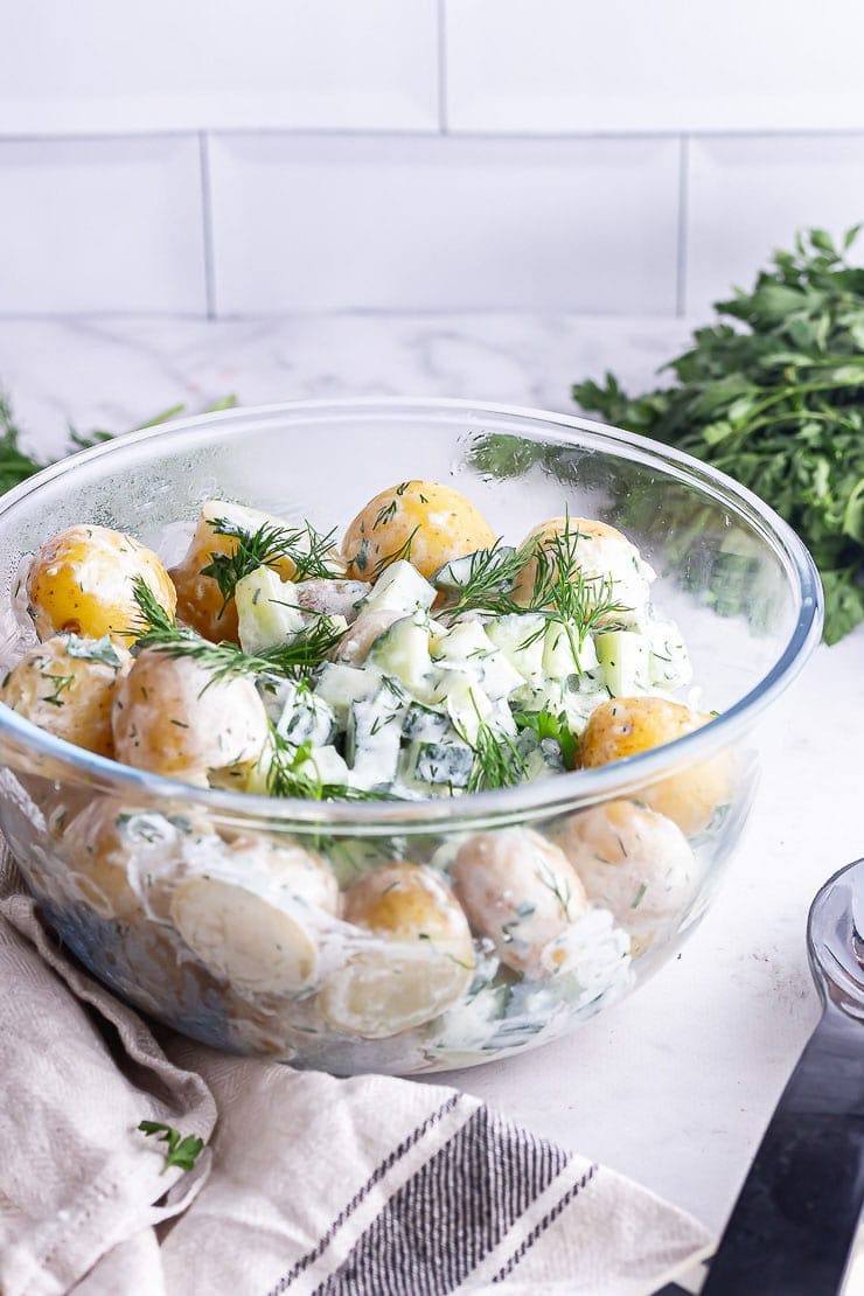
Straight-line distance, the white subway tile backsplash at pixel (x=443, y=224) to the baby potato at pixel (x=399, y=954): 678 millimeters.
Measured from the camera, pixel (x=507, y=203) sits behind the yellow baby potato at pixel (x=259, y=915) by 611 millimeters.
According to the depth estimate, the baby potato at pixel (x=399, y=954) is 535 millimeters from the camera.
